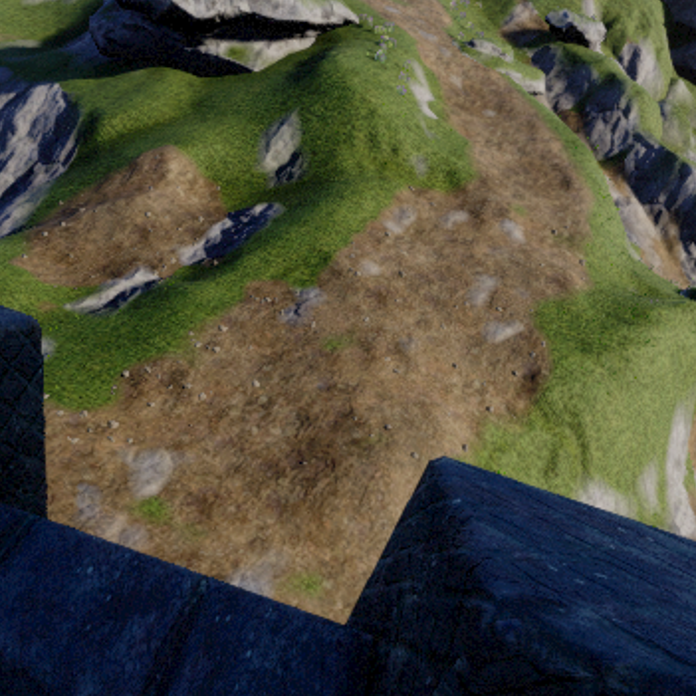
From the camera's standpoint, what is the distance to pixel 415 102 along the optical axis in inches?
1513

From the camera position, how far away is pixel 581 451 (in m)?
25.0

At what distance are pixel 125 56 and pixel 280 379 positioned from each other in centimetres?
3053

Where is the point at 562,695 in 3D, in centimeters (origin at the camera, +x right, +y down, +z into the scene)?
(42, 69, 121)

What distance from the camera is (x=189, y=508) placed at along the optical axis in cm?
1779

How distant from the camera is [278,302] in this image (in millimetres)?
25724

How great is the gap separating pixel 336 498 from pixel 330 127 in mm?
22416

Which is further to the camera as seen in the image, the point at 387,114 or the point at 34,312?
the point at 387,114

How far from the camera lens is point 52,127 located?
38.5m

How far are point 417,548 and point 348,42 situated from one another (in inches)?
1694

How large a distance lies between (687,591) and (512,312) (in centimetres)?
2661

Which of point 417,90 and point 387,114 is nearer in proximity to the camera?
point 387,114

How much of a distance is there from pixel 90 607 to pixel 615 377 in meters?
26.8

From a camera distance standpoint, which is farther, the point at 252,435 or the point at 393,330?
the point at 393,330

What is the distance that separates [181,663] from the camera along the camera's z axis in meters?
1.89

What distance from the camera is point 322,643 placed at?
212 centimetres

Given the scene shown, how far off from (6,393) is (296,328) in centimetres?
2232

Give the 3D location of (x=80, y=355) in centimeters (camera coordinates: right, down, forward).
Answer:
(-978, 34, 2245)

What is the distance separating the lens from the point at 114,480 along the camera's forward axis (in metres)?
17.9

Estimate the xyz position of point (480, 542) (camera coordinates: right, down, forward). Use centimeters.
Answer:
(33, 50, 158)

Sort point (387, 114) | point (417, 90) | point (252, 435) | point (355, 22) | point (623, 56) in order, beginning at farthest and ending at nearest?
point (623, 56) → point (355, 22) → point (417, 90) → point (387, 114) → point (252, 435)

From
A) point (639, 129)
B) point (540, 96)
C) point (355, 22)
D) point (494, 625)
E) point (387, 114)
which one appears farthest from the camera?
point (540, 96)

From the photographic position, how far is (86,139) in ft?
121
